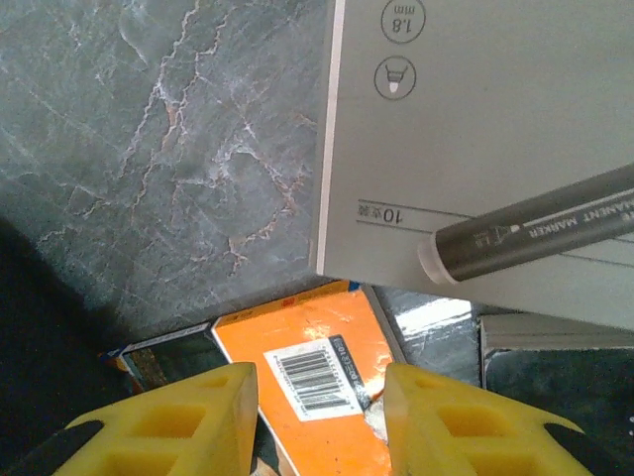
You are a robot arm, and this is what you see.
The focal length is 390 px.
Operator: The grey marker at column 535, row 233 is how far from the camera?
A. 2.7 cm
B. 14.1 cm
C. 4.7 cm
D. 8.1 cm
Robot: D
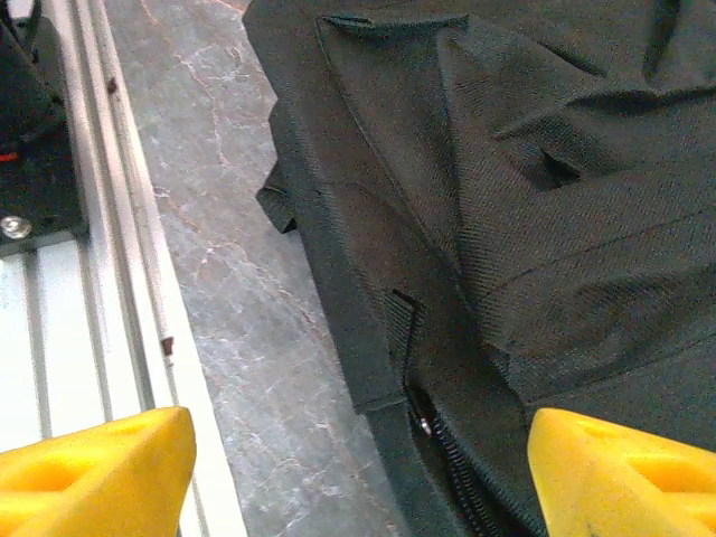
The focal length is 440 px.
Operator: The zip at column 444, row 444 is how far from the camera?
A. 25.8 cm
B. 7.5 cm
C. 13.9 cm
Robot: C
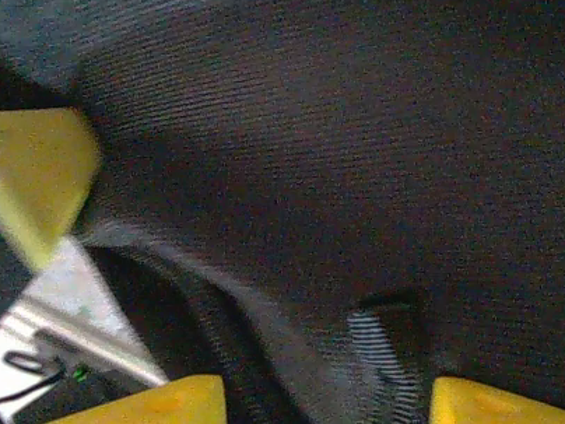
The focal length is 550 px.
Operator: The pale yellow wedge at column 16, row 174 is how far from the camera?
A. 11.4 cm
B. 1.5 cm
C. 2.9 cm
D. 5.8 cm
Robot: A
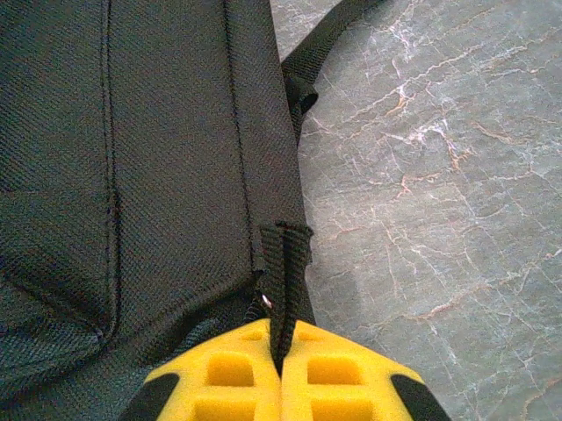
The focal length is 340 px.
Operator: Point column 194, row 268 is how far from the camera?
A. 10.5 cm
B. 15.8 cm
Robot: B
